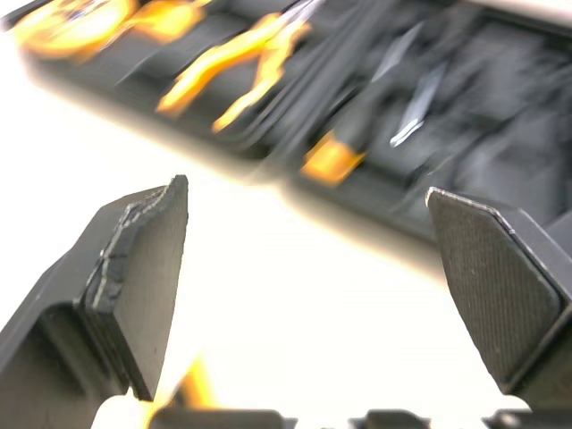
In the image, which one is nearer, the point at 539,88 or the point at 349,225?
the point at 349,225

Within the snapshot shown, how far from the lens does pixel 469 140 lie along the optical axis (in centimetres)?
21.2

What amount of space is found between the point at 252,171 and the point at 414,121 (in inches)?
4.08

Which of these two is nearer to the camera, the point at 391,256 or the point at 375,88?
the point at 391,256

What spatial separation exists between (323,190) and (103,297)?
0.439ft

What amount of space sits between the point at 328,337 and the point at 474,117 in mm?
170

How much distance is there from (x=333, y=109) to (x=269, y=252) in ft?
0.316

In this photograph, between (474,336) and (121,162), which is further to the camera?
(121,162)

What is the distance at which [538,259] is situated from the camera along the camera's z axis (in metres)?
0.061

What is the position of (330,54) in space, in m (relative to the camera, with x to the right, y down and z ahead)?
(0.032, -0.114, 0.252)

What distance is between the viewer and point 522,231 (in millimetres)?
67

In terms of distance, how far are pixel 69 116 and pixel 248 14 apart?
0.508 ft

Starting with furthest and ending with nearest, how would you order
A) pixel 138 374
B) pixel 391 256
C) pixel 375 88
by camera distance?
1. pixel 375 88
2. pixel 391 256
3. pixel 138 374

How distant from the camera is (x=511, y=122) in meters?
0.224

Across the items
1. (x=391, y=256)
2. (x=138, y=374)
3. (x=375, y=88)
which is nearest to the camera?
(x=138, y=374)

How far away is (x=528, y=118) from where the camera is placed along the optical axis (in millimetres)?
227

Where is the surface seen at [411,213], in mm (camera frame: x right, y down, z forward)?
(61, 0, 169)

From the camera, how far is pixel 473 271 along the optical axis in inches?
3.08

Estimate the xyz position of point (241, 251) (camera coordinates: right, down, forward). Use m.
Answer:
(-0.022, 0.019, 0.179)

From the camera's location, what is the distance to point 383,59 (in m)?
0.250

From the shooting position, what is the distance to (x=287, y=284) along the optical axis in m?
0.170

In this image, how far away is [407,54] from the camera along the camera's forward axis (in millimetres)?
256

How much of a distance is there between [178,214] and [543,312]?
0.078m
